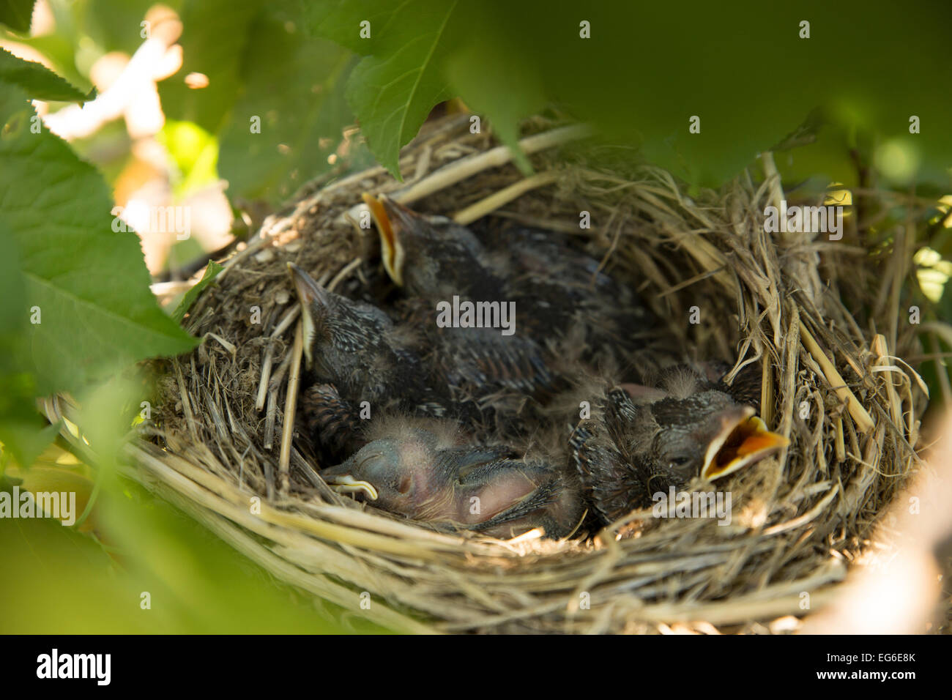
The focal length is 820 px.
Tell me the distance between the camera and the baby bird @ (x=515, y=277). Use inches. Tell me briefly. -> Close to 6.7 inches.
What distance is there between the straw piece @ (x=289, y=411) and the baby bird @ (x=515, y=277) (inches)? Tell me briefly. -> Around 2.3 inches.
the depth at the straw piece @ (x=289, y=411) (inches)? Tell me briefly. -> 5.4 inches or so.
